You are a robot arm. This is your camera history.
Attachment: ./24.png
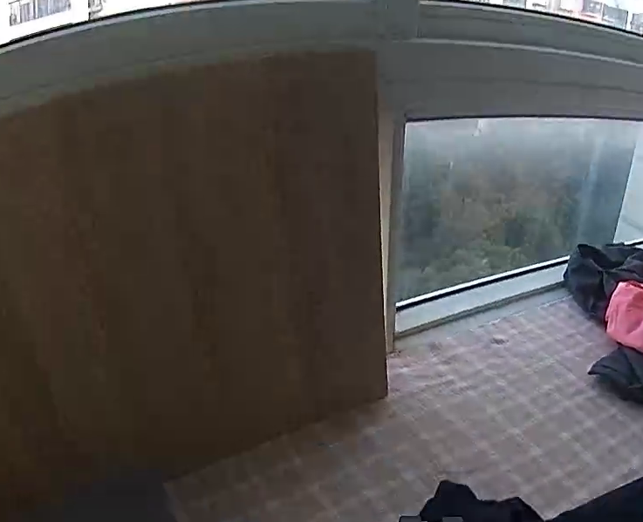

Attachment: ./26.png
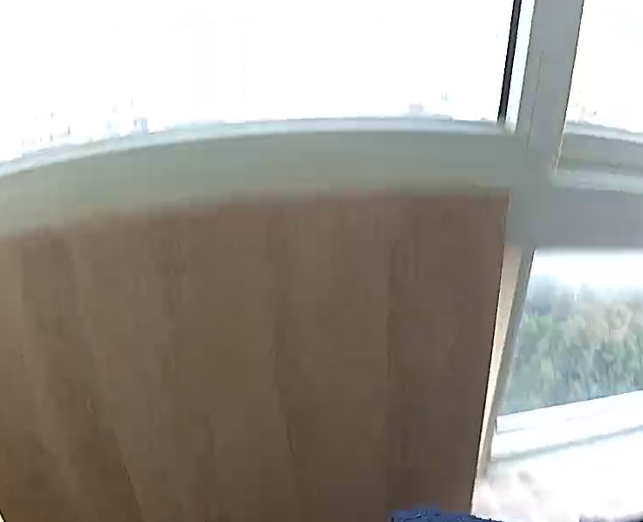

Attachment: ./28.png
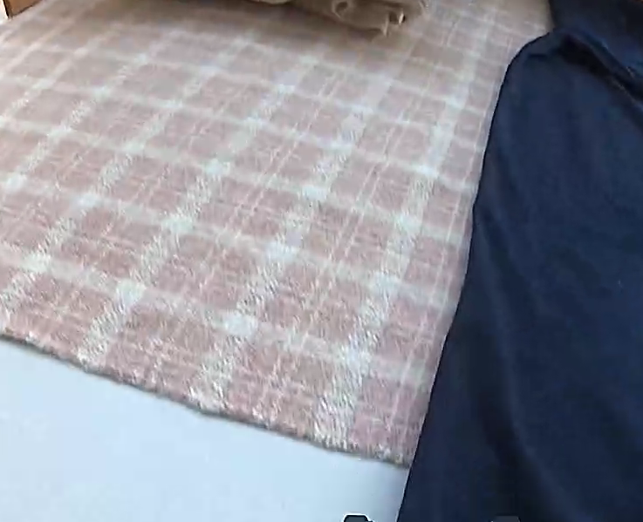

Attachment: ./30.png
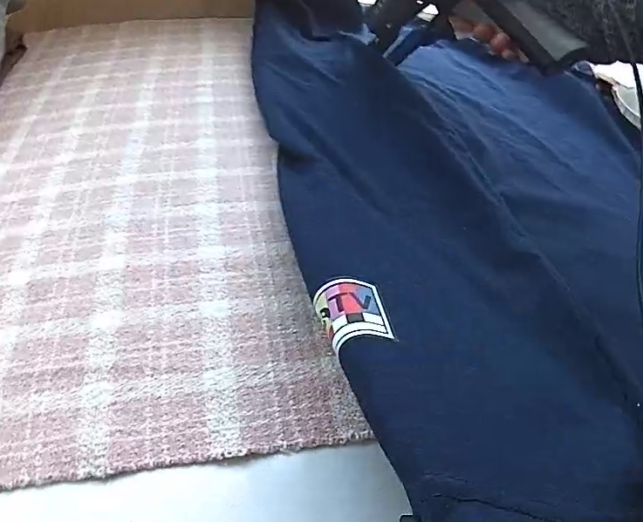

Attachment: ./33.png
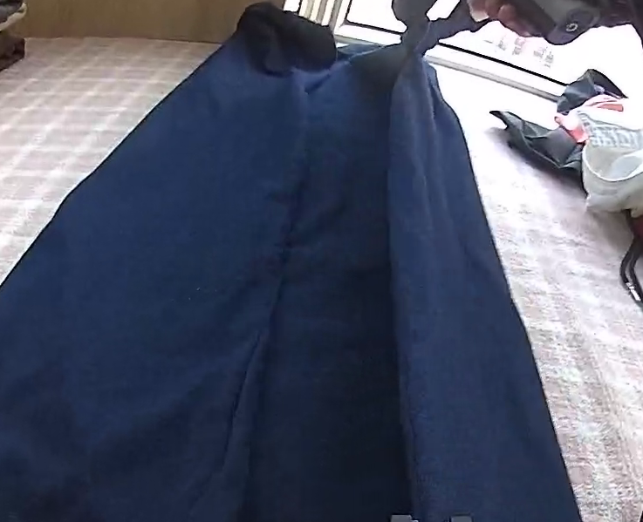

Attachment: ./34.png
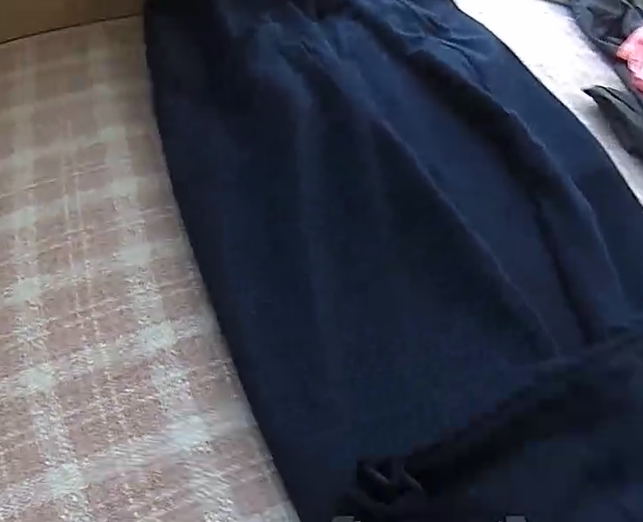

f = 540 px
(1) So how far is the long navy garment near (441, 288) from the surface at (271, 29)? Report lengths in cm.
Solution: Approx. 16.1cm
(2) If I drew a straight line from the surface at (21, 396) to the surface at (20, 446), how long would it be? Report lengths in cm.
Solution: Approx. 1.8cm
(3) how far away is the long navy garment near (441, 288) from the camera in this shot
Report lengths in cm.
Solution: Approx. 21.2cm
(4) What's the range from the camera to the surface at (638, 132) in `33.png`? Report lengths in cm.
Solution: Approx. 41.0cm
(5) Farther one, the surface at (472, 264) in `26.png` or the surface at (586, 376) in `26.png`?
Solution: The surface at (586, 376) in `26.png`
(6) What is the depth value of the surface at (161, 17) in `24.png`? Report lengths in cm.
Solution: Approx. 41.7cm
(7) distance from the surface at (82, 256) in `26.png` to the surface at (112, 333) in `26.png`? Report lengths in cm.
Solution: Approx. 7.4cm
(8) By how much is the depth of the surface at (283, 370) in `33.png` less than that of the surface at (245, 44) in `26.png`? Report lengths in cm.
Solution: 23.0cm
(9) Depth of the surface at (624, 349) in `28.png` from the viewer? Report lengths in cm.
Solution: Approx. 20.4cm
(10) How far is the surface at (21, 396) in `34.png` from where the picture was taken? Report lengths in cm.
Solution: Approx. 16.3cm
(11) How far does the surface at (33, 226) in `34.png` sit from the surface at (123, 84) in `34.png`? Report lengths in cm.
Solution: Approx. 9.9cm
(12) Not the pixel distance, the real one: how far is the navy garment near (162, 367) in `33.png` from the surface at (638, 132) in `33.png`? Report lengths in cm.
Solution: Approx. 42.4cm
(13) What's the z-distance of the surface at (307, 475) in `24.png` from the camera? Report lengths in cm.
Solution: Approx. 51.6cm
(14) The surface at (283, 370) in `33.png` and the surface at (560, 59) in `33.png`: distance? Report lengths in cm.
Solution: Approx. 71.0cm
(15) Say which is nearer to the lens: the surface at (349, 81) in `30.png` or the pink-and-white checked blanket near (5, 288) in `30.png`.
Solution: The pink-and-white checked blanket near (5, 288) in `30.png`
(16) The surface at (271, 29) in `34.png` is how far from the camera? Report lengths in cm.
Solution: Approx. 26.1cm
